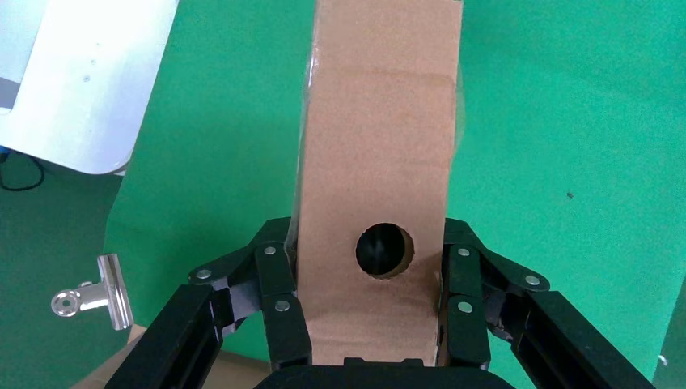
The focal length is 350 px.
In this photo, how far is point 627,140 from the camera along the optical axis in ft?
1.16

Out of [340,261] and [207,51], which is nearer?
[340,261]

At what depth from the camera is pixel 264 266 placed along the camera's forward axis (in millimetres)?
113

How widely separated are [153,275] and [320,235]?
1.004ft

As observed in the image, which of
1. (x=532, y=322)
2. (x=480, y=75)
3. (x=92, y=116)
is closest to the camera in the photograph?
(x=532, y=322)

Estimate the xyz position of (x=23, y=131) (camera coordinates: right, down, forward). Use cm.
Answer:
(-68.2, -14.1, 74.0)

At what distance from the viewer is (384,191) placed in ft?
0.39

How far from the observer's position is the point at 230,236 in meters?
0.35

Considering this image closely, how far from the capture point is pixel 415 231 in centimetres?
12.0

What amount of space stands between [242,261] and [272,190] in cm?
23.9

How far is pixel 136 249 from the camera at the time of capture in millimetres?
354

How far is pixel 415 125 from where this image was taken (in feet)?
0.39

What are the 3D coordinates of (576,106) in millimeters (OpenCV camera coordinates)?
(232, -92, 352)

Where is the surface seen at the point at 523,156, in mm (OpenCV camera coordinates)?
(179, -42, 352)

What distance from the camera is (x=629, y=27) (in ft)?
1.16

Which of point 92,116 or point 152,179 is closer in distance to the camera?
point 152,179

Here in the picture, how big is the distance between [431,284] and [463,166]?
0.26m

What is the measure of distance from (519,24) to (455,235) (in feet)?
1.04

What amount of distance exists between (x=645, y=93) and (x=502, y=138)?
15.2 centimetres

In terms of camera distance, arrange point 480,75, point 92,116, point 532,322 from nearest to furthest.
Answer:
point 532,322
point 480,75
point 92,116

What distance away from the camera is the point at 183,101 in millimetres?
356

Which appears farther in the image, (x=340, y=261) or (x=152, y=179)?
(x=152, y=179)

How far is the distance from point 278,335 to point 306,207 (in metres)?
0.04
